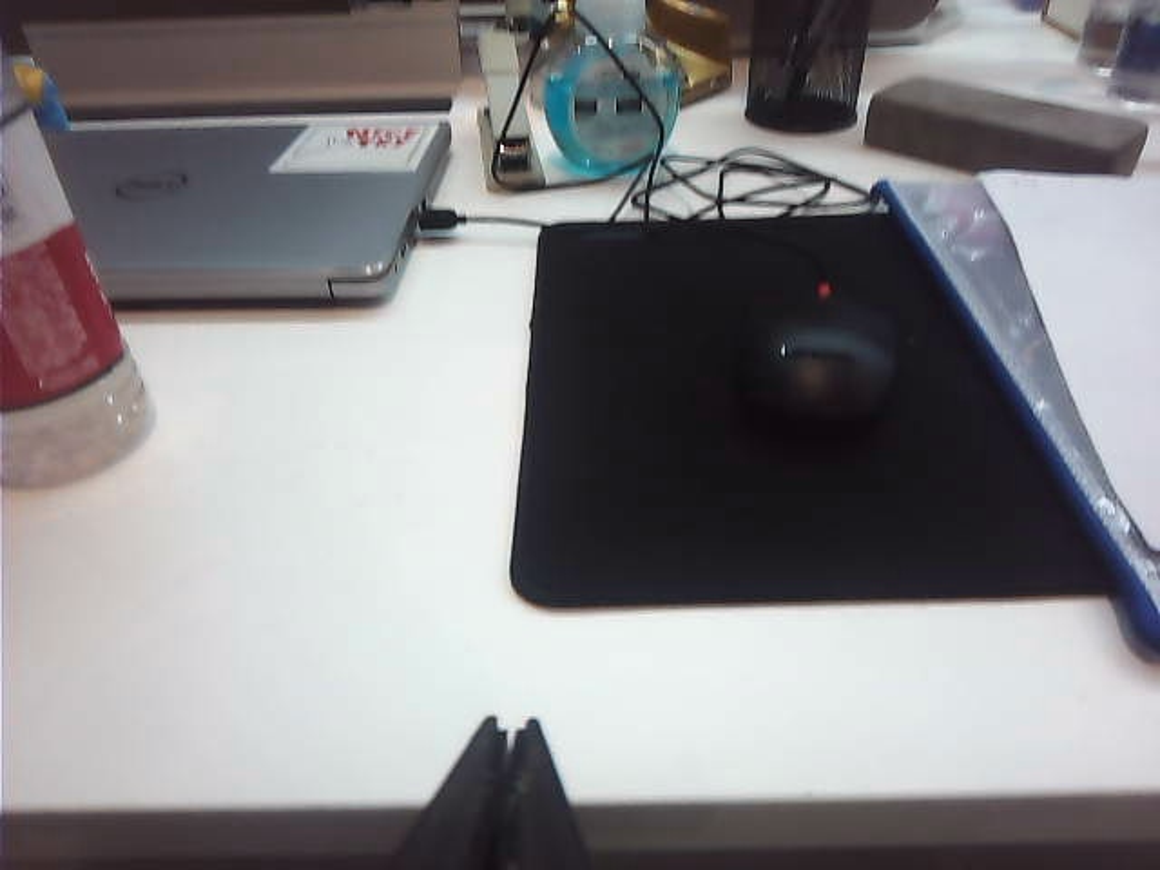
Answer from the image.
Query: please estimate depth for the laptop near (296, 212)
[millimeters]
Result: 454 mm
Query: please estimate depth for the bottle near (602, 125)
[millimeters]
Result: 519 mm
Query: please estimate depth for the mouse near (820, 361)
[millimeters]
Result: 311 mm
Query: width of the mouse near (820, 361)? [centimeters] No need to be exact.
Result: 6 cm
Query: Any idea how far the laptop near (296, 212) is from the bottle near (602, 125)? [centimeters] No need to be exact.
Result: 20 cm
